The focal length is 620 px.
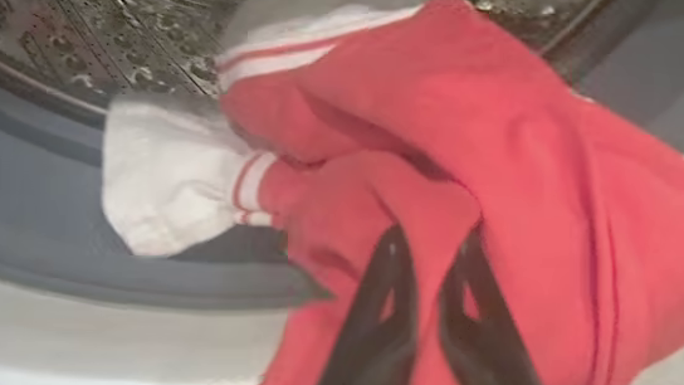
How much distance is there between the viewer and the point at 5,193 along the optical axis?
26.5cm

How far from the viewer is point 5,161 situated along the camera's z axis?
0.897 ft

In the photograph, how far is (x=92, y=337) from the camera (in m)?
0.288

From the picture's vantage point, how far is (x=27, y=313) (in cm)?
26.9

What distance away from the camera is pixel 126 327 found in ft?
0.933

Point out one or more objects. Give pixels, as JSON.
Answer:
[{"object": "red garment", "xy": [550, 160]}]

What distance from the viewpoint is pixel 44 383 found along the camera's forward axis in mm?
306
